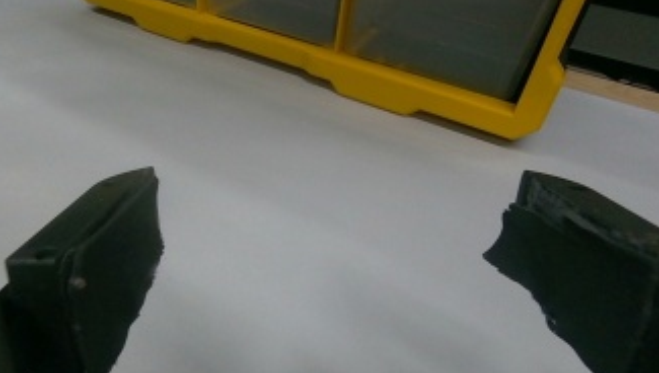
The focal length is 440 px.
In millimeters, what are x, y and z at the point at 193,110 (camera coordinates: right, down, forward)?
(-87, -49, 274)

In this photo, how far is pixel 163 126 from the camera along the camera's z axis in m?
0.26

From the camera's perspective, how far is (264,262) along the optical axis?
189 mm

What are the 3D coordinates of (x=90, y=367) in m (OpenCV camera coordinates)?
(-0.037, 0.028, 0.066)

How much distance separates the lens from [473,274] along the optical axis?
200 mm

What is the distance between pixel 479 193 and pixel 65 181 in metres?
0.21

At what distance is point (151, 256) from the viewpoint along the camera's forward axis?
8.8cm

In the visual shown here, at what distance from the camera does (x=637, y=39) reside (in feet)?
4.37

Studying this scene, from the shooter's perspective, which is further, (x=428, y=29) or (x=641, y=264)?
(x=428, y=29)

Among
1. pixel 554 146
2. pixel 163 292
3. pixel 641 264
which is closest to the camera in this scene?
pixel 641 264

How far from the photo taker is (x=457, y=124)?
0.30m

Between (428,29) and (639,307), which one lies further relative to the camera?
(428,29)

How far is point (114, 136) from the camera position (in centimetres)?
24.3

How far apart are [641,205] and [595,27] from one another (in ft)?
4.42

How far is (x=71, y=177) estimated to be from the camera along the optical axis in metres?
0.21

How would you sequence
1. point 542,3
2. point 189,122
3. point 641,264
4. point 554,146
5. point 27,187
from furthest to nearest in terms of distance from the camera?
point 554,146
point 189,122
point 542,3
point 27,187
point 641,264

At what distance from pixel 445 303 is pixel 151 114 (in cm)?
19.8

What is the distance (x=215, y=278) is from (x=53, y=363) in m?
0.12

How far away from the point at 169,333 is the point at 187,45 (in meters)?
0.26

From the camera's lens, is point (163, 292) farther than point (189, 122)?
No

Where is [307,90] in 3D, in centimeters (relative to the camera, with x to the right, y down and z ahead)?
(-1.6, -6.8, 31.1)

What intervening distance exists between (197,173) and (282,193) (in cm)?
4.7

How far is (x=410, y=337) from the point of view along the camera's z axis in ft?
0.56
